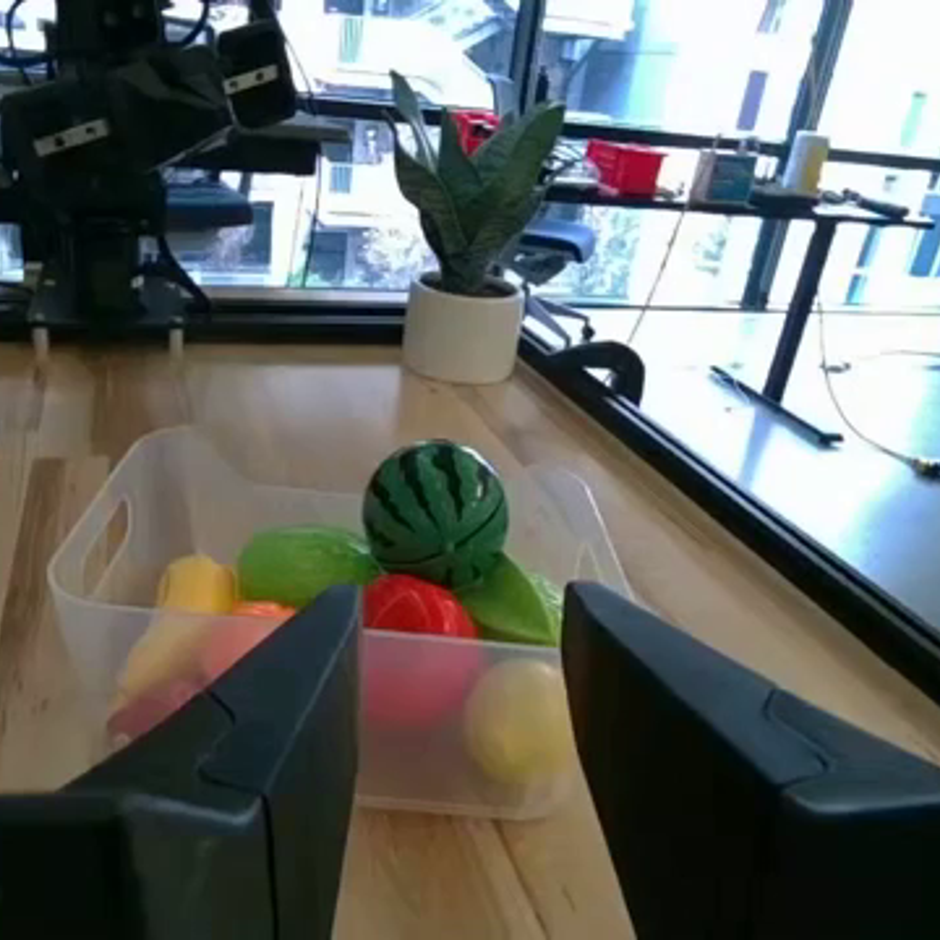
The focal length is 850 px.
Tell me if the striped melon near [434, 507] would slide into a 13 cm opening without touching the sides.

yes

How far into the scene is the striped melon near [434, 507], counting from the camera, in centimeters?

34.1 cm

